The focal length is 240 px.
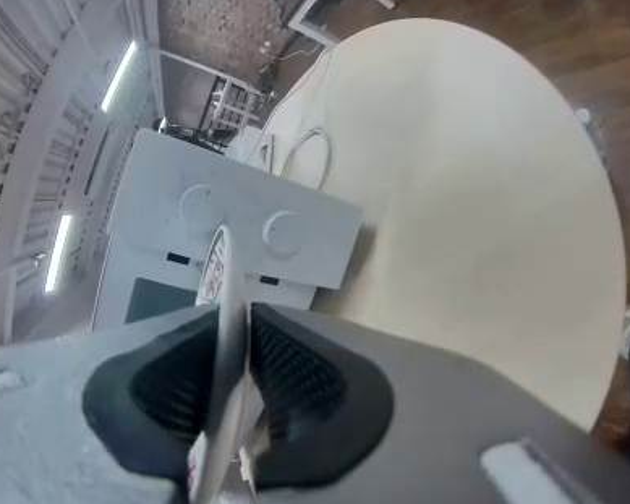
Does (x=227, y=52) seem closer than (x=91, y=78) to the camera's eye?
No

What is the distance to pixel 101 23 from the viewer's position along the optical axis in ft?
4.027

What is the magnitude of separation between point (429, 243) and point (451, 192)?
48mm

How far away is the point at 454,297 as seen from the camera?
0.658 ft

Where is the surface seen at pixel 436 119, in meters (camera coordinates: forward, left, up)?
(0.223, -0.129, 0.123)

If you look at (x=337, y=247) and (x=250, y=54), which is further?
(x=250, y=54)

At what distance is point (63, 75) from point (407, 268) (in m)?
3.267

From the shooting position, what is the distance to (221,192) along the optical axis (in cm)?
17.9

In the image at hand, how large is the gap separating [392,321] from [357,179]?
0.569 ft

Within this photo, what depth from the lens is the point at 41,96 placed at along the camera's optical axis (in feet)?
3.698

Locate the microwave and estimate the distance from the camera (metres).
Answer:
[237,224], 0.196 metres

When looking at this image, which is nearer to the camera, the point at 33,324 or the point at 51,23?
the point at 51,23

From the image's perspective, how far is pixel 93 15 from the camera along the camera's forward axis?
112.3 centimetres

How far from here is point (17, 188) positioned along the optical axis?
4.129 ft

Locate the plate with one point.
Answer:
[212, 264]

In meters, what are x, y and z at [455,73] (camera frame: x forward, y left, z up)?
(0.200, -0.153, 0.162)

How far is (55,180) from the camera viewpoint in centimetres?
216.5

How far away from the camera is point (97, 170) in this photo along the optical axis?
304.9 cm

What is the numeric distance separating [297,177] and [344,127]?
0.130 metres
